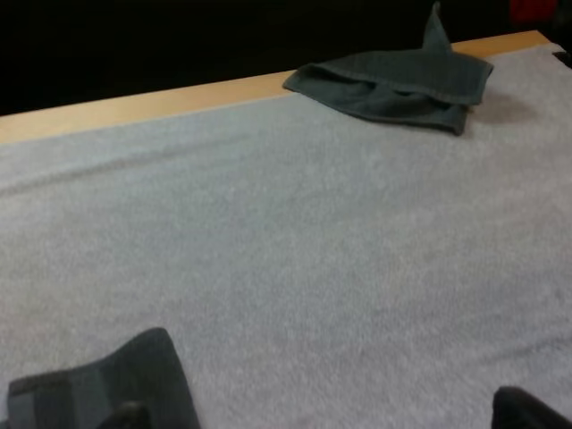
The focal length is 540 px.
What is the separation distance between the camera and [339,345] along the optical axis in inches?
18.52

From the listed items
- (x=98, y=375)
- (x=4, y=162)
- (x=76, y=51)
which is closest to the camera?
(x=98, y=375)

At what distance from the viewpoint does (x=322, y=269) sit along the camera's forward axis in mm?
520

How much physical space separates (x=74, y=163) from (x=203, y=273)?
0.689ft

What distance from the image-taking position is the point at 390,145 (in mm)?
627

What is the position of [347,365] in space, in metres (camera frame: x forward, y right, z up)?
(0.460, 0.042, -0.119)

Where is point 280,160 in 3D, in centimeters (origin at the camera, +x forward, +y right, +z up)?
(61.1, -1.9, 7.2)

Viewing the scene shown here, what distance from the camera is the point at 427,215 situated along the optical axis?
0.563m

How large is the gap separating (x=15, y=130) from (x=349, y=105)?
0.392 meters

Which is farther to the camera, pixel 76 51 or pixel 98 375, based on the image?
pixel 76 51

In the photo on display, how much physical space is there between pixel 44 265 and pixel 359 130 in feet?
1.205

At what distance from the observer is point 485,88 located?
2.283 ft

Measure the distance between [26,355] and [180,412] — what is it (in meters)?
0.149

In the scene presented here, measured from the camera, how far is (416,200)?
577mm

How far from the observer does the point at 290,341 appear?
47.3cm

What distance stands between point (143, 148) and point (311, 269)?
0.811 ft

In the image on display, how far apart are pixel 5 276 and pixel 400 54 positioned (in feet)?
1.690

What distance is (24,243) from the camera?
21.00 inches

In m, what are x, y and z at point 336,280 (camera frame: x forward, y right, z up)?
(0.513, 0.037, -0.053)

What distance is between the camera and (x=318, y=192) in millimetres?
583

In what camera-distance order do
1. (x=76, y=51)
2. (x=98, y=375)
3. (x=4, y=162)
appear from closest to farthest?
(x=98, y=375)
(x=4, y=162)
(x=76, y=51)

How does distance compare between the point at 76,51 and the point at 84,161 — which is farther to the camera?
the point at 76,51

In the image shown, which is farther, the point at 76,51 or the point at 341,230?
the point at 76,51
